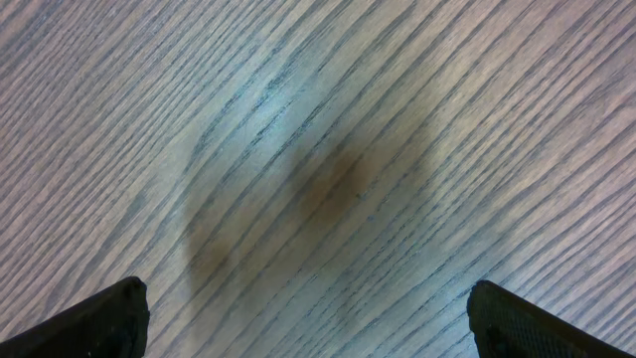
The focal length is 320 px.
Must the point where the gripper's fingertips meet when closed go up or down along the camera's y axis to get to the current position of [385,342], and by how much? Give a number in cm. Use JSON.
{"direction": "down", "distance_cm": 4.5}

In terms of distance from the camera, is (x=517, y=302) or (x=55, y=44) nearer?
(x=517, y=302)

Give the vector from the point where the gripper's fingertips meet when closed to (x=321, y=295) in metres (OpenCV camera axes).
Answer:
(0.003, 0.021, 0.058)

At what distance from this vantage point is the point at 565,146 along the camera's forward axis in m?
0.144

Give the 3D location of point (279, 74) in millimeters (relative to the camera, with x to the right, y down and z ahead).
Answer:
(-16, -46, 142)

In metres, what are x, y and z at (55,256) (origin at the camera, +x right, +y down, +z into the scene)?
(-0.123, 0.037, 0.151)

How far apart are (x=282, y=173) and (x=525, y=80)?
0.116 meters

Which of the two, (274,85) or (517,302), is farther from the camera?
(274,85)

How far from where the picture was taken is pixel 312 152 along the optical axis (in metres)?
0.146

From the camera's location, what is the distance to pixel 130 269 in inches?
5.98

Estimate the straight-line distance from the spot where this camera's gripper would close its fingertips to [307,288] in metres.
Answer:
0.060

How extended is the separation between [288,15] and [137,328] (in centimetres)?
12.9

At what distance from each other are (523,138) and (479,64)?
39mm

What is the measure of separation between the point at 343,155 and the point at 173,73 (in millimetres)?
84

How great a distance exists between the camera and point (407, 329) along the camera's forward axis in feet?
0.505

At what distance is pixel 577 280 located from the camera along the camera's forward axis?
0.151 metres

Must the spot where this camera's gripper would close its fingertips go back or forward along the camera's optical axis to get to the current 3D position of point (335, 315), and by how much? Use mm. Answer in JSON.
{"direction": "forward", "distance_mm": 59}

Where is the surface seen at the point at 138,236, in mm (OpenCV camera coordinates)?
(-83, 27, 150)

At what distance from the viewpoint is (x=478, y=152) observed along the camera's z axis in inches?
5.71

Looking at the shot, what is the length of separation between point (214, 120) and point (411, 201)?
0.317 feet

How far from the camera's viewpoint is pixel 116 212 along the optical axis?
14.9cm

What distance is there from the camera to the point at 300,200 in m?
0.148

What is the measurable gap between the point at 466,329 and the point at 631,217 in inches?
3.60

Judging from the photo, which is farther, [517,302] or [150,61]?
[150,61]

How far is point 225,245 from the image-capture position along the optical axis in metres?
0.150
